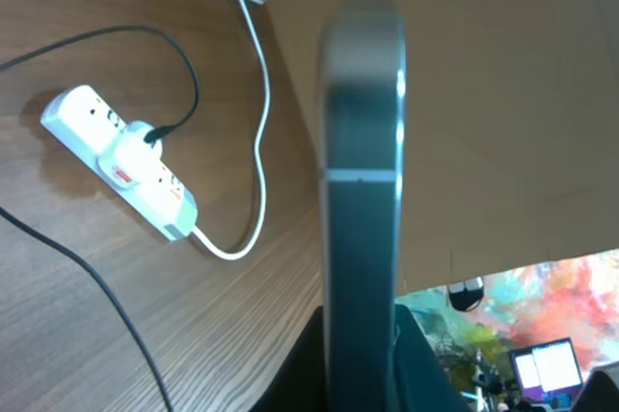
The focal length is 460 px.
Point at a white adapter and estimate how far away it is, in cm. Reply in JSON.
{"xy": [104, 141], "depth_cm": 46.9}
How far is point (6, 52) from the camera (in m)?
0.425
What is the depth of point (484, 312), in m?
2.479
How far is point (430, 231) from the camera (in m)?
1.040
